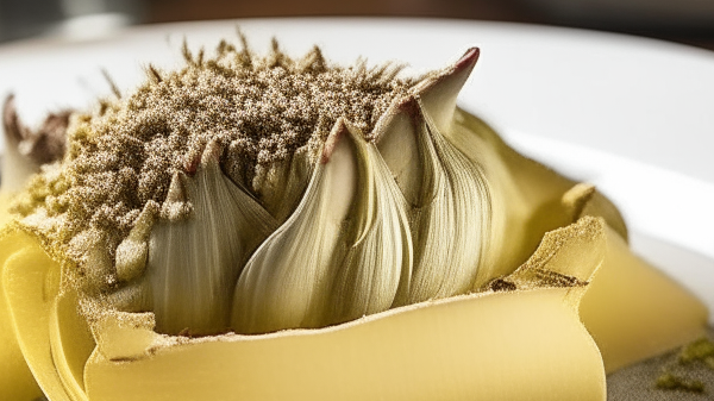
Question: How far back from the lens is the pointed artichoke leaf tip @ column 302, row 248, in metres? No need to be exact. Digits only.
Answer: 0.48

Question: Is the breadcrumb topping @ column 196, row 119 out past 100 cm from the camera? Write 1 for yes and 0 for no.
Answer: 0

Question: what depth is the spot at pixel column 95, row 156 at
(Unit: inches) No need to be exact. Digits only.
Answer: 20

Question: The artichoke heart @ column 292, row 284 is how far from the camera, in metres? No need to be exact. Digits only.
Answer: 0.49

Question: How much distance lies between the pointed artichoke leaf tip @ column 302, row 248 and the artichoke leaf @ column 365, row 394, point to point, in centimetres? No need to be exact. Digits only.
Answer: 4

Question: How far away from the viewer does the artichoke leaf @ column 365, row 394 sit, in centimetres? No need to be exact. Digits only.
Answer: 46

